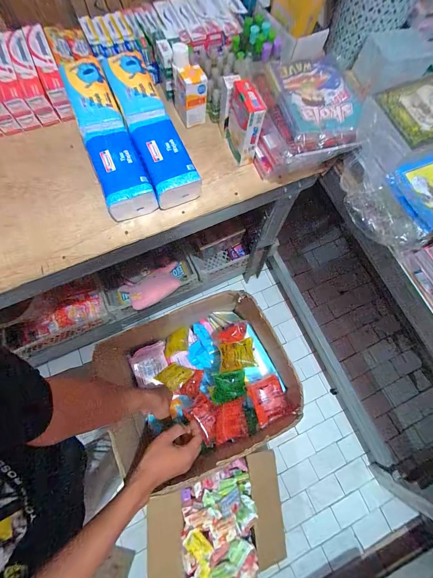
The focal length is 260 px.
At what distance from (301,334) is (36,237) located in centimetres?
118.6

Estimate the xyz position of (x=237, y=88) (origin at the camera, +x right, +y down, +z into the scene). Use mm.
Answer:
(44, -428, 551)

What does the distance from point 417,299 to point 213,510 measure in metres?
1.260

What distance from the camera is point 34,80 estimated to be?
0.600 meters

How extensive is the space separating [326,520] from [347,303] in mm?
966

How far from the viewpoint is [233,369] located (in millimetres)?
596

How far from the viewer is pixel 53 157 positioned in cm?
61.5

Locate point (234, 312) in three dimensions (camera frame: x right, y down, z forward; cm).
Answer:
(5.4, 6.9, 75.8)

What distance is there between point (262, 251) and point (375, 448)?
102.1cm

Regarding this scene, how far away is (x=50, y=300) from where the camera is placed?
1.075 m

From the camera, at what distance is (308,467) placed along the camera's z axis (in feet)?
3.764

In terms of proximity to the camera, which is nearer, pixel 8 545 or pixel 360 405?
pixel 8 545

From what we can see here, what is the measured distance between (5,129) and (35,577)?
0.838 meters

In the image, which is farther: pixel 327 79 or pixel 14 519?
pixel 327 79

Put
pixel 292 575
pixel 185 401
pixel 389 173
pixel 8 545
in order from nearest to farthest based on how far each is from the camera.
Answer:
pixel 8 545 < pixel 389 173 < pixel 185 401 < pixel 292 575

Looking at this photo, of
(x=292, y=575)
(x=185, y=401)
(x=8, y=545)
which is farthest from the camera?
(x=292, y=575)

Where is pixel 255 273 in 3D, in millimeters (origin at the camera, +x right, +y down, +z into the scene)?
(211, -85, 1403)

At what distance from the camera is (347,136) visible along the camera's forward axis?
1.762 ft

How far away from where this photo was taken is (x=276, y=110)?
21.67 inches

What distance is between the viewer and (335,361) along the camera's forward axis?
127.1cm

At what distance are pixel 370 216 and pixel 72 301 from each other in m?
1.116

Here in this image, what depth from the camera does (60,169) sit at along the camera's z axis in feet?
1.976

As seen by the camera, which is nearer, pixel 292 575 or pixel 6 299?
pixel 6 299
